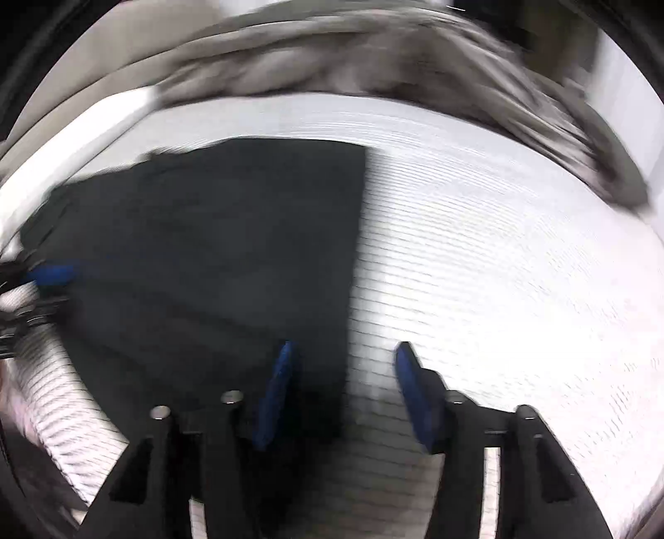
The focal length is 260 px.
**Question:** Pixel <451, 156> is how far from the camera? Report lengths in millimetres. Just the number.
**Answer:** 236

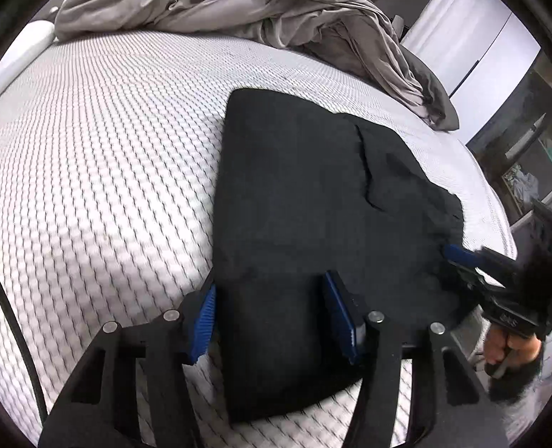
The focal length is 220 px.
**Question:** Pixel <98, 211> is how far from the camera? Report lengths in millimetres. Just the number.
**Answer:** 94

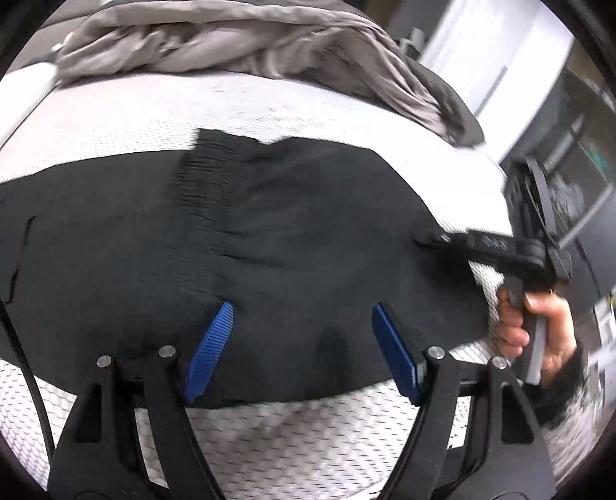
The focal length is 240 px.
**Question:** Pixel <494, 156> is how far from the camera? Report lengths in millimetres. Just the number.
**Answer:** 1427

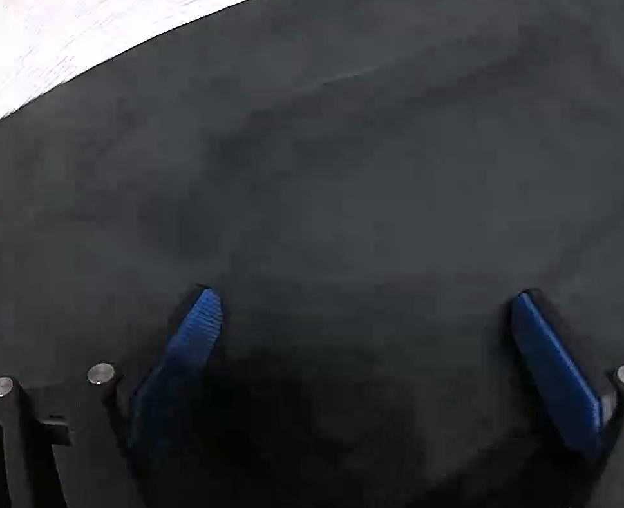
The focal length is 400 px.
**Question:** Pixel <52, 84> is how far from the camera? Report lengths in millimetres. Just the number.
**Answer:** 212

